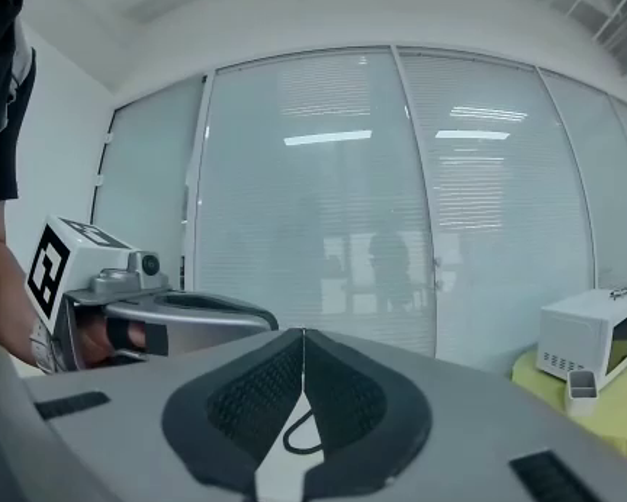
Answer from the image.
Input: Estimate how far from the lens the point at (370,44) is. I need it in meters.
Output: 0.871 m.
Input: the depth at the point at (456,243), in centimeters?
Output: 82.6 cm.
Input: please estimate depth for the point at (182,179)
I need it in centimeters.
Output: 95.1 cm.
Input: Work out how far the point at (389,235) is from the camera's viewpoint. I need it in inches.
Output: 34.1 in.
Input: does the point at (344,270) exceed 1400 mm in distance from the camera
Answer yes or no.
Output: No.
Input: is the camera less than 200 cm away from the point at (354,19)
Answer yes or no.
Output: Yes.
